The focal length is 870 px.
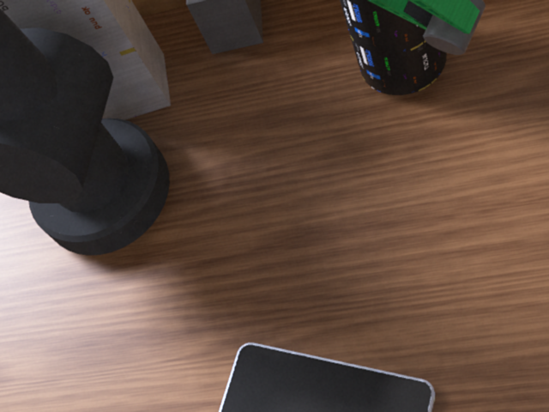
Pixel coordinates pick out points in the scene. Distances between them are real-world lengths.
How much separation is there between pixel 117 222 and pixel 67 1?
7.12 inches

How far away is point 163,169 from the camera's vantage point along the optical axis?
29.31 inches

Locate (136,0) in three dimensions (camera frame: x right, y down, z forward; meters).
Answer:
(-0.137, -0.205, 0.860)

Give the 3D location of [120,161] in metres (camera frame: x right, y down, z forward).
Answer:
(-0.129, -0.037, 0.720)

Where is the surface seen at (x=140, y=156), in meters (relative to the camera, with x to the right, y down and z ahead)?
(-0.115, -0.042, 0.737)

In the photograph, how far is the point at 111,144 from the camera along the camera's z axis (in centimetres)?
70.8

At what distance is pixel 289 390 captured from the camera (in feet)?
2.08

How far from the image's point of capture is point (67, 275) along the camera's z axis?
0.74 m

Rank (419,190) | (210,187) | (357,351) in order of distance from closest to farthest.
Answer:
(357,351) → (419,190) → (210,187)

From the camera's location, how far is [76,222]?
72.2 centimetres

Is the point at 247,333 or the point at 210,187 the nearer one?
the point at 247,333

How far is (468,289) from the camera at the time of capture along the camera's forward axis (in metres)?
0.64

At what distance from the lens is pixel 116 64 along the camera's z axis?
73.9 cm

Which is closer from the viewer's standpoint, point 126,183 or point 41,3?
point 41,3

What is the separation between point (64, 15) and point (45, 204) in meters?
0.16

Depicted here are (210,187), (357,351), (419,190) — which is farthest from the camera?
(210,187)

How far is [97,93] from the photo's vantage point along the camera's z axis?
0.66 metres

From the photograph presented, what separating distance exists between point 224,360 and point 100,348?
108 millimetres

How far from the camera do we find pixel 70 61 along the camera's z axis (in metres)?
0.64

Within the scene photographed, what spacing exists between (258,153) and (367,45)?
0.14m

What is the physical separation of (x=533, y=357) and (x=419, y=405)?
0.09 m

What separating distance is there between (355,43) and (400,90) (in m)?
0.06

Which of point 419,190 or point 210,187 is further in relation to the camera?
point 210,187
